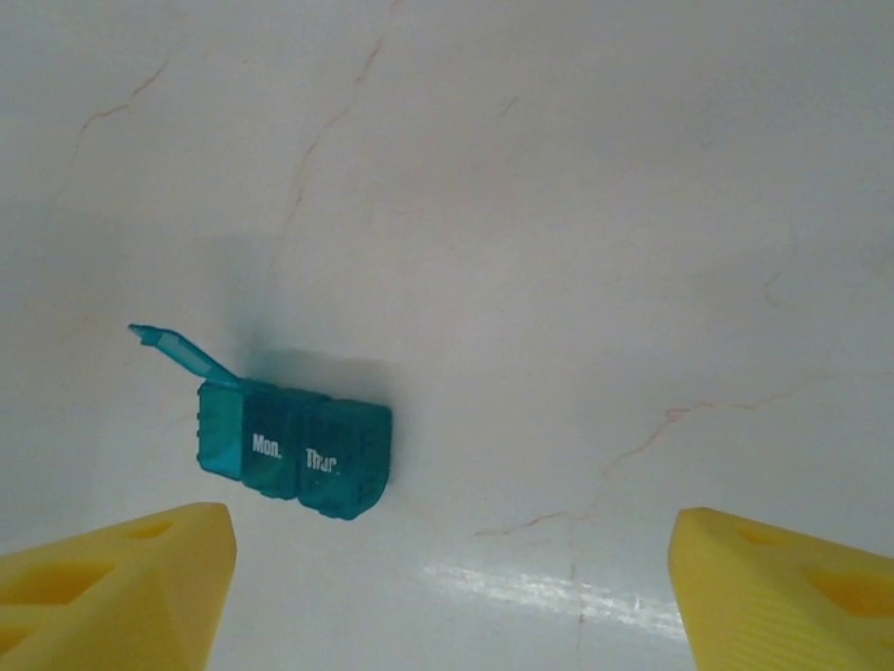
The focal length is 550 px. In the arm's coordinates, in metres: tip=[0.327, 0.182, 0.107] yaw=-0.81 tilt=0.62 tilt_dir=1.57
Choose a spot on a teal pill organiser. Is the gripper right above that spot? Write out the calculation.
Teal pill organiser: at (294, 448)
Going straight down, the gripper lands at: (584, 426)
Error right in the image ≈ -0.103 m
Error up in the image ≈ -0.015 m
Image right, in the arm's axes = (cos(yaw), sin(yaw)) = (cos(-0.81), sin(-0.81)) = (0.689, -0.724)
Image up, in the arm's axes = (-sin(yaw), cos(yaw)) = (0.724, 0.689)
Move = error right × image right + error up × image up = -0.103 × (0.689, -0.724) + (-0.015) × (0.724, 0.689) = (-0.082, 0.064) m
Goal = tip + move = (0.327, 0.182) + (-0.082, 0.064) = (0.245, 0.246) m
Distance to move = √((-0.082)² + 0.064²) = 0.104 m
Lined up (within 0.02 m)? 0.104 ≥ 0.02, so no
